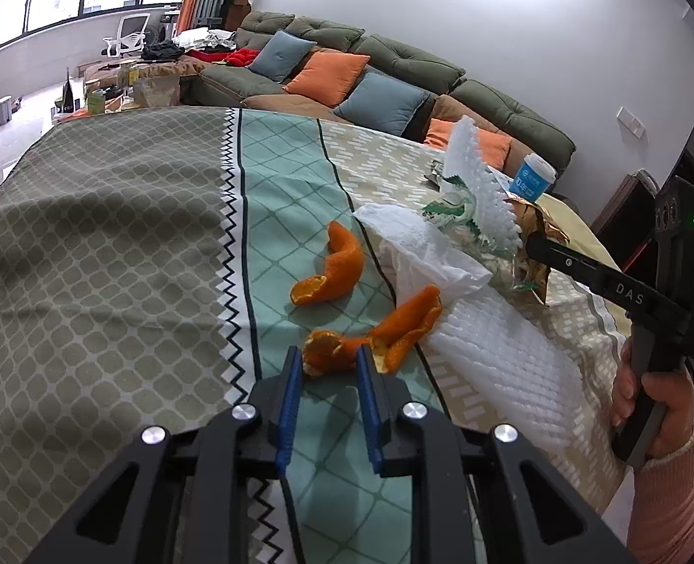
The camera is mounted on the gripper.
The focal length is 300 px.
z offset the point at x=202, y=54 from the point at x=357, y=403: 153.7 cm.
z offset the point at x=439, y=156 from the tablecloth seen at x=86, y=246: 24.6 cm.
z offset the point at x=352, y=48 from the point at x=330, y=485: 143.9 cm.
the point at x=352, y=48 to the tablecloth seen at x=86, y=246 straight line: 207.9 cm.
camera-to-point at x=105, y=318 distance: 9.9 cm.
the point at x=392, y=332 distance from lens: 14.0 cm.
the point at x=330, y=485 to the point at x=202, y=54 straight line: 268.0 cm.
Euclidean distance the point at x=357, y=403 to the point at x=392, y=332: 3.7 cm.
